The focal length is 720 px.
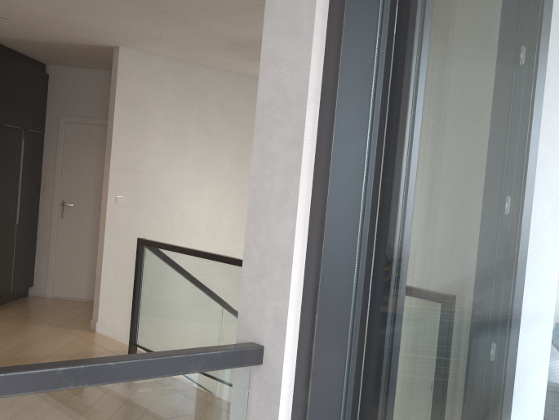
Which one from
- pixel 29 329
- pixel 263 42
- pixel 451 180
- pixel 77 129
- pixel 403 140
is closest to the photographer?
pixel 451 180

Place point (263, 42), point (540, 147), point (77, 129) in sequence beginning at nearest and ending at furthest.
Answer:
1. point (540, 147)
2. point (263, 42)
3. point (77, 129)

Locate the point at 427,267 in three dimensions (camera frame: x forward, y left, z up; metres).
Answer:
(1.72, -0.35, -0.14)

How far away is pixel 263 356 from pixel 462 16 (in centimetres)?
98

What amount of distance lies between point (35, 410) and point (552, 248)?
1125mm

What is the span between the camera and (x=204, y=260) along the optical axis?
5.39 m

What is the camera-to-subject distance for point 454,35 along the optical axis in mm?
1692

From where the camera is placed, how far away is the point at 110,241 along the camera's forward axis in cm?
694

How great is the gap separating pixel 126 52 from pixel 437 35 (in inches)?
220

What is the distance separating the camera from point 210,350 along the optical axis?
1.79 metres

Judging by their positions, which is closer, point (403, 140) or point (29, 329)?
point (403, 140)

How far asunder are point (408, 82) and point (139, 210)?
18.4ft

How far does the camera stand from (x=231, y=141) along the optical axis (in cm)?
779

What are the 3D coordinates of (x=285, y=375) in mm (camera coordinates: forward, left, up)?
(1838, -15, -422)

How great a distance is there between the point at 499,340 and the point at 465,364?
11 centimetres

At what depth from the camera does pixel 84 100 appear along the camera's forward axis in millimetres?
8504

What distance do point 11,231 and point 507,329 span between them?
23.5 feet

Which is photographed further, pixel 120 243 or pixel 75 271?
pixel 75 271

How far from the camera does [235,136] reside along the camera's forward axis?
7.82 meters

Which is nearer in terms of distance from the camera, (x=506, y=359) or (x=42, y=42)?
(x=506, y=359)

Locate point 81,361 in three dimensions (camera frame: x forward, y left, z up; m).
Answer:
(1.58, 0.43, -0.33)

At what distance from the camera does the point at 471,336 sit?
162 centimetres

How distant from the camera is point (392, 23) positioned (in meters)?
1.84
